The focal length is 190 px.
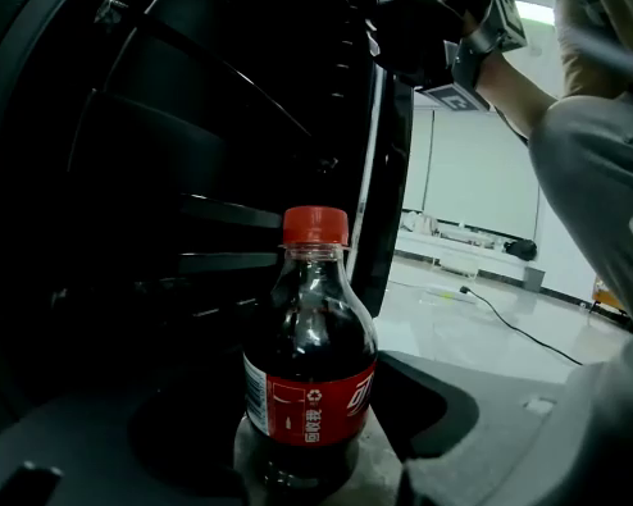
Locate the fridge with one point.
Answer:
(158, 182)

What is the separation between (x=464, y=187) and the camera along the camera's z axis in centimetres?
288.9

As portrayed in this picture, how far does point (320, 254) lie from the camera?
0.08 m

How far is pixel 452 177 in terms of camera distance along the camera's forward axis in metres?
2.97

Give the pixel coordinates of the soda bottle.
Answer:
(309, 361)

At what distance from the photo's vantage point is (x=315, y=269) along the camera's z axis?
0.08 meters

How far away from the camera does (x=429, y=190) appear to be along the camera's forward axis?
317.8cm

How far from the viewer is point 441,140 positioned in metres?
3.01

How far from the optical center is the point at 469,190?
9.345 feet

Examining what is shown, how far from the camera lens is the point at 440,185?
10.130 ft
